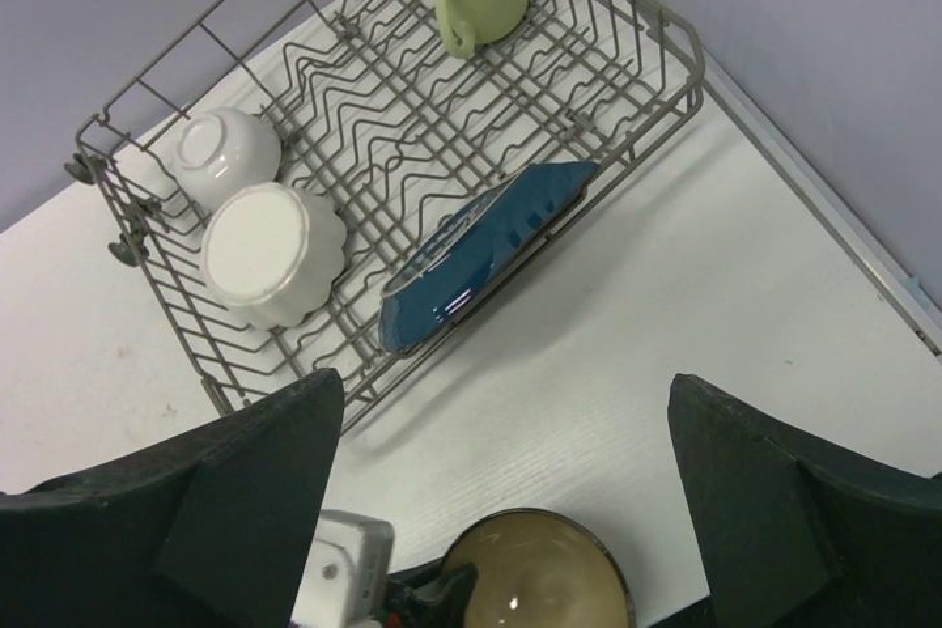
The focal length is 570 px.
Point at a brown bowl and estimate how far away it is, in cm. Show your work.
Location: (552, 585)
Endpoints: (442, 568), (618, 568)
Size in the image = 618 - 442 = 176 px
Actual size: about 11.6 cm
Distance from the camera = focal length * actual size / size in the image = 570 * 11.6 / 176 = 37.6 cm
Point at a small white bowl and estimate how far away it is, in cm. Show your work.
Location: (275, 238)
Endpoints: (239, 315), (304, 193)
Size in the image = sqrt((304 - 239)^2 + (315 - 193)^2) = 138 px
Actual size: about 12.2 cm
Distance from the camera = focal length * actual size / size in the image = 570 * 12.2 / 138 = 50.4 cm
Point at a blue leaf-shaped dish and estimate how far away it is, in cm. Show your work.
Location: (467, 251)
Endpoints: (380, 335), (558, 164)
Size in the image = sqrt((558 - 380)^2 + (335 - 164)^2) = 247 px
Actual size: about 17.3 cm
Distance from the camera = focal length * actual size / size in the image = 570 * 17.3 / 247 = 39.9 cm
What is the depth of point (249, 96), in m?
0.637
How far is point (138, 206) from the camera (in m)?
0.583
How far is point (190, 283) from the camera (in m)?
0.583
